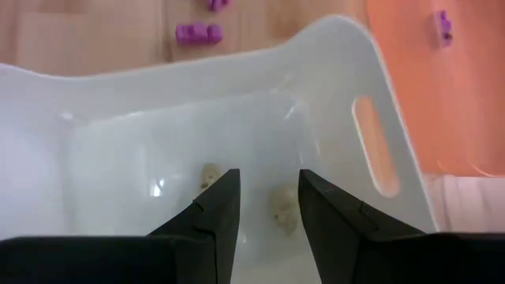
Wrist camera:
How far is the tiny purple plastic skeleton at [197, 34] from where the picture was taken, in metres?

0.187 m, roughly.

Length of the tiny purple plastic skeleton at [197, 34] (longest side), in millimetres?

33 mm end to end.

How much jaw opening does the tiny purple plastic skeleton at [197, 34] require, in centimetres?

Around 1.5 cm, I'd say.

